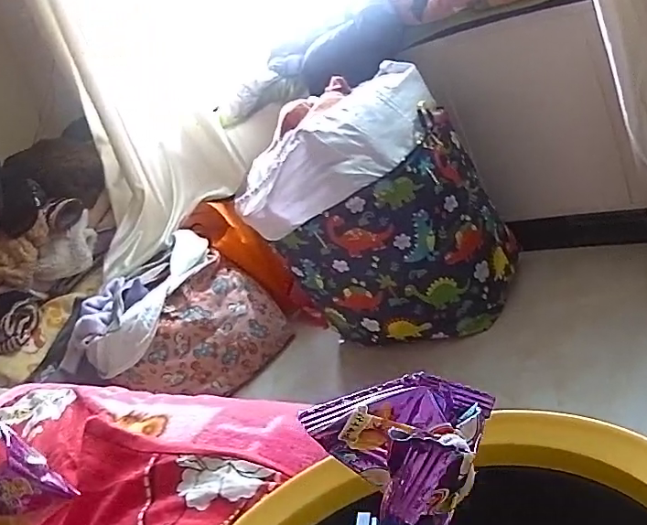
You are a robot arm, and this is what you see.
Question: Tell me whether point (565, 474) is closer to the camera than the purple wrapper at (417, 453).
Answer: no

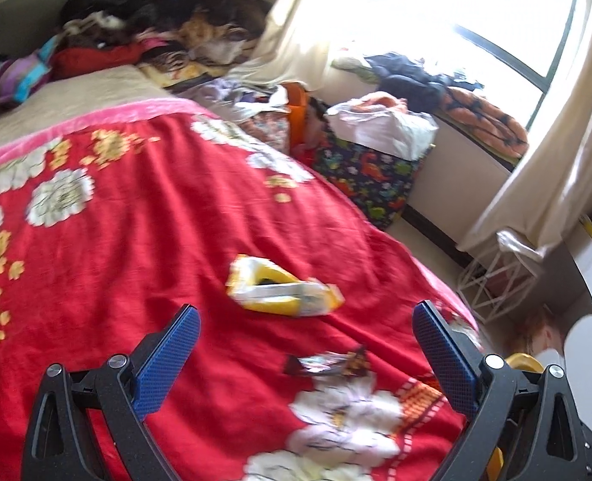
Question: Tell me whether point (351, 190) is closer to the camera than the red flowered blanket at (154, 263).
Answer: no

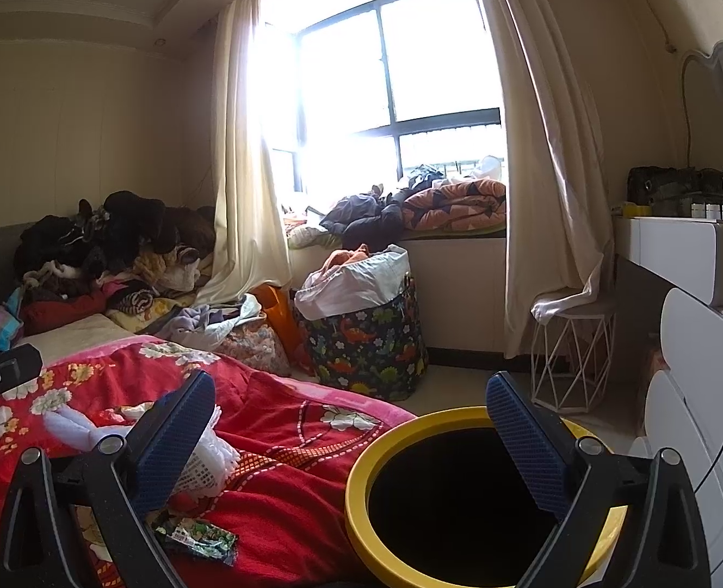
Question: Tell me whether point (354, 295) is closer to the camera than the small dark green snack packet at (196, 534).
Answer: no

